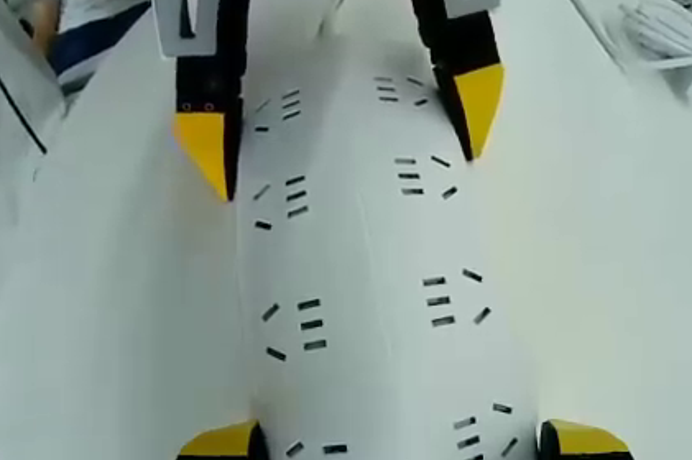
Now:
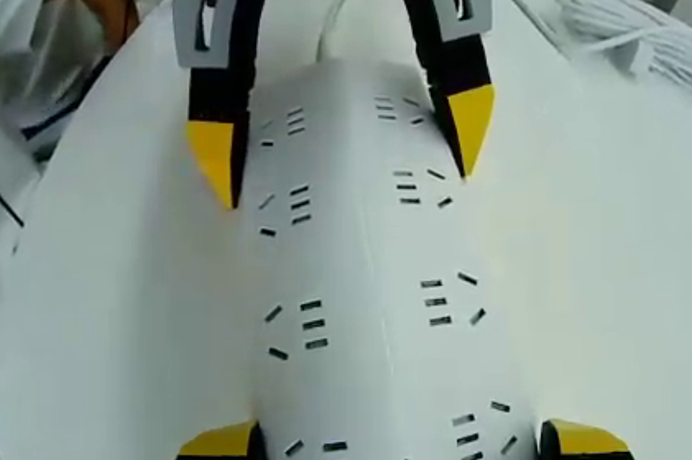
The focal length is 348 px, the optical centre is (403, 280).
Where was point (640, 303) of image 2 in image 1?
[642, 346]
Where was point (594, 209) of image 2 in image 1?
[616, 238]
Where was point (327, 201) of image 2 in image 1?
[325, 192]
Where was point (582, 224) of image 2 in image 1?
[600, 252]
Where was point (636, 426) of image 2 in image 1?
out of view
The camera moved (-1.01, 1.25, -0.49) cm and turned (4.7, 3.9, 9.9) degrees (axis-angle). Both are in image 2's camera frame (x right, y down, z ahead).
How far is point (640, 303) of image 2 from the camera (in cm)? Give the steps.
Match in image 1: (642, 346)
Lens distortion: too large to triangulate
Estimated depth: about 14.8 cm
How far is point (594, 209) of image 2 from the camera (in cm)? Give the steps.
Match in image 1: (616, 238)
Lens distortion: too large to triangulate
Estimated depth: about 16.4 cm
